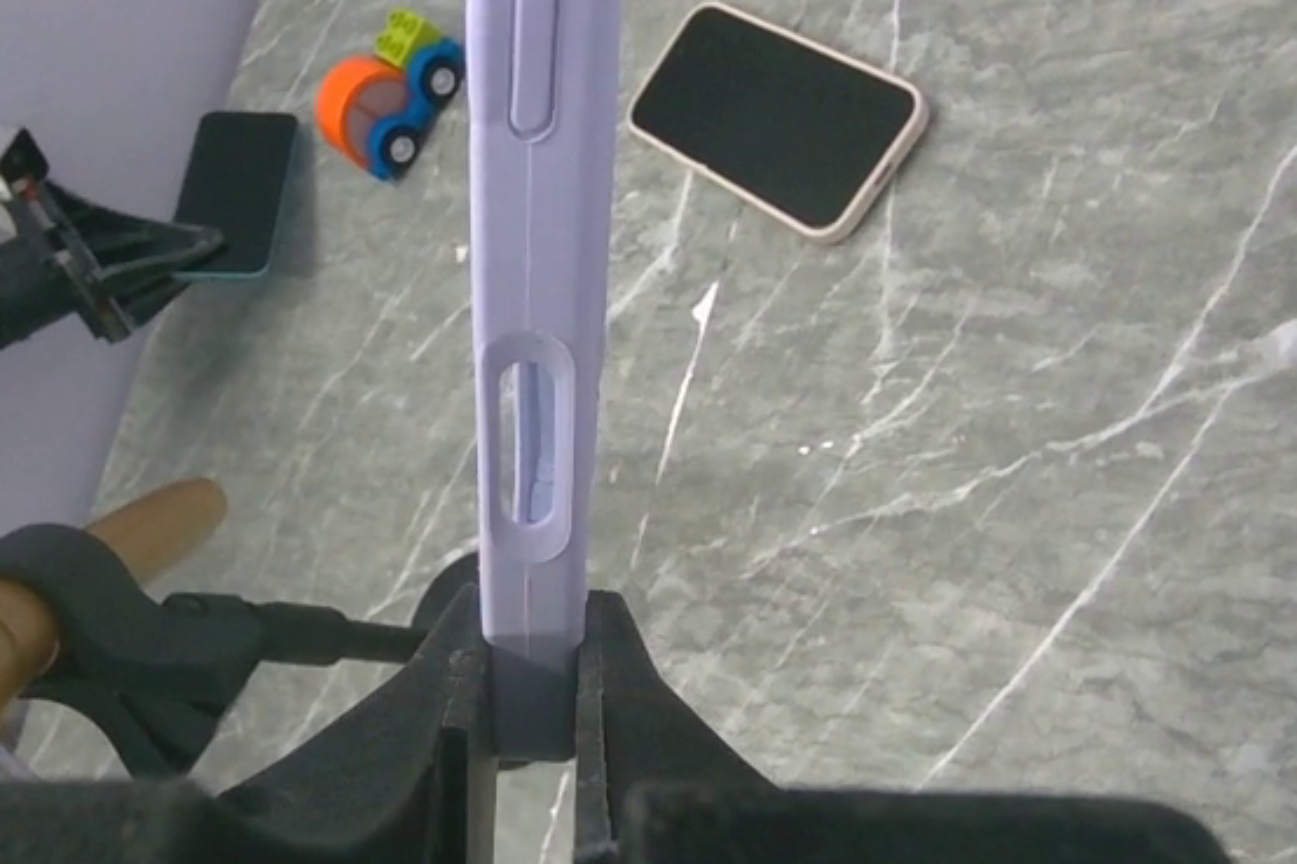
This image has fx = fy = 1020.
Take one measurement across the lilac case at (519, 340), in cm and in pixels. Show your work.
True size ~ 1.3 cm
Opposite edges: (473, 339), (602, 342)
Size in pixels = sqrt((602 - 473)**2 + (342 - 339)**2) = 129 px
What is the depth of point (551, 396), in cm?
10.3
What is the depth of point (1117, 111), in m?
0.389
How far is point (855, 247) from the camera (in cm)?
44.4
